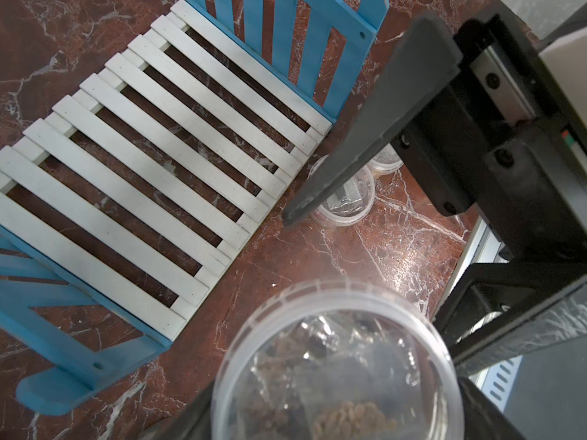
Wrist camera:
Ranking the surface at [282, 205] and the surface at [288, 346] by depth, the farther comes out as the surface at [282, 205].
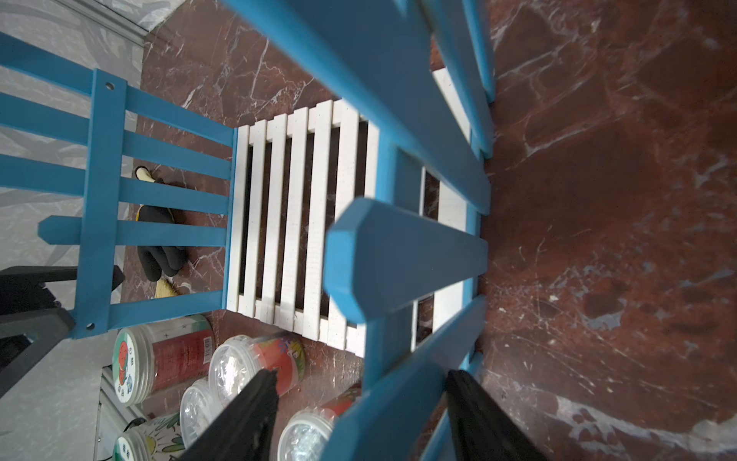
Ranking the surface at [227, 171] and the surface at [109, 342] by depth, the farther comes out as the surface at [109, 342].
